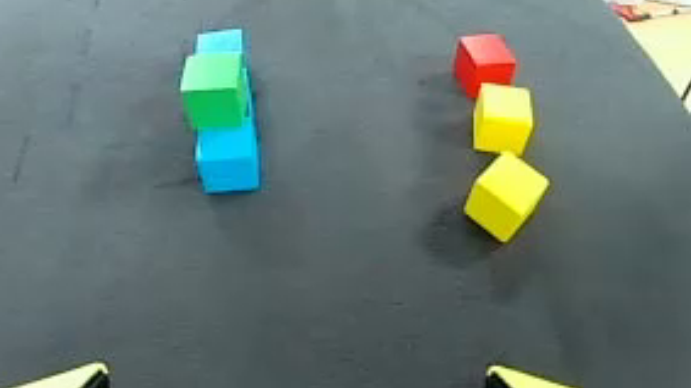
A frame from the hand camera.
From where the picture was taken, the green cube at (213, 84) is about 26 centimetres away.
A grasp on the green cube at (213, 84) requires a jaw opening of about 3 centimetres.
